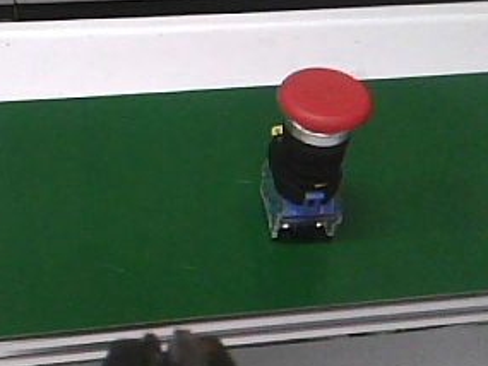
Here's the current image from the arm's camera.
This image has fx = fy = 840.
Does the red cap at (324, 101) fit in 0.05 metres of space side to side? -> yes
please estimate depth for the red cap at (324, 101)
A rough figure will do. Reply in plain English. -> From the lens, the red cap at (324, 101) is about 34 centimetres away.
